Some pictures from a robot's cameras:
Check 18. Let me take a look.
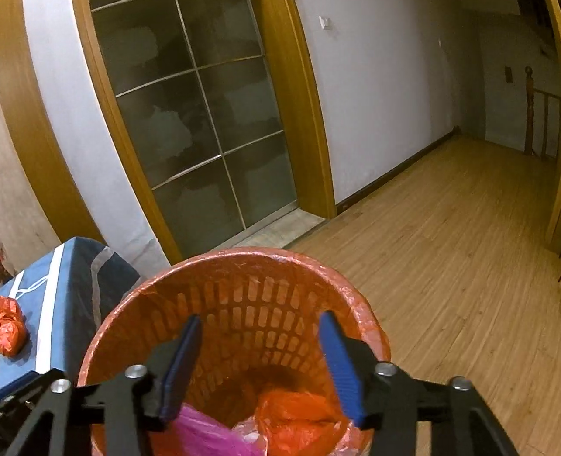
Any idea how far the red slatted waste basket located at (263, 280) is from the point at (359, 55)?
1750 mm
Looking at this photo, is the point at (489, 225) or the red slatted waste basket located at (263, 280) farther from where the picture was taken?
the point at (489, 225)
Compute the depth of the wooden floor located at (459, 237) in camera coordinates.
1317 mm
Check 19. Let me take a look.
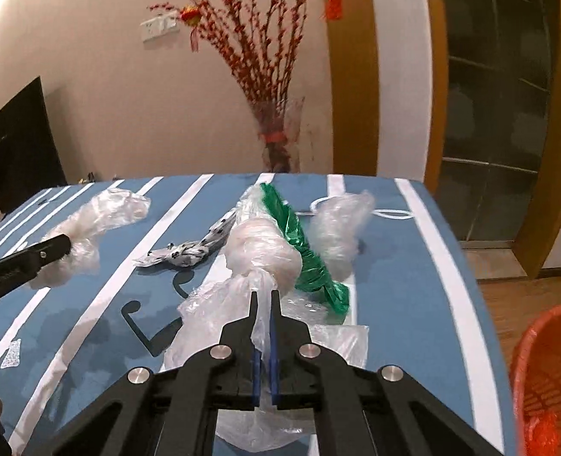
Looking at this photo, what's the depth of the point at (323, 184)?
462 mm
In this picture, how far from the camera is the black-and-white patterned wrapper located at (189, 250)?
290 mm
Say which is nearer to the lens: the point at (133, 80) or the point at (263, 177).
the point at (263, 177)
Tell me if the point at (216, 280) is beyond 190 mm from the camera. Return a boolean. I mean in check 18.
true
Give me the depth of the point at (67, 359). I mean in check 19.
178 mm
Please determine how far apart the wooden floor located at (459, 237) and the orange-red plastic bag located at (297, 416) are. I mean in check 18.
1449 mm
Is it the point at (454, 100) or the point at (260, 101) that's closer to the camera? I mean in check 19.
the point at (260, 101)
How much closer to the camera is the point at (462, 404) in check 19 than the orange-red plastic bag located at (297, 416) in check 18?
172 mm
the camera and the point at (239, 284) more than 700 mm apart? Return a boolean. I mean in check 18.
false
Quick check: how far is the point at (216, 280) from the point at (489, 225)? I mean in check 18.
1753 mm
